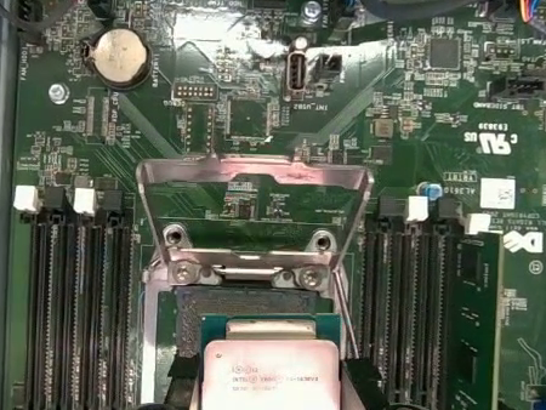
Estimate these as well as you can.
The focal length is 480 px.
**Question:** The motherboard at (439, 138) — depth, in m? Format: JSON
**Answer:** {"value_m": 0.188}

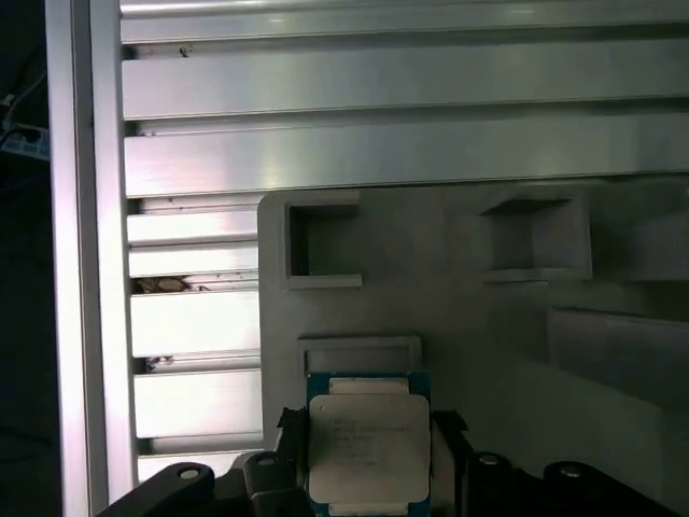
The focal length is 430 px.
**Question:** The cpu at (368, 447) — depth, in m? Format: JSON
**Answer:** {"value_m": 0.144}

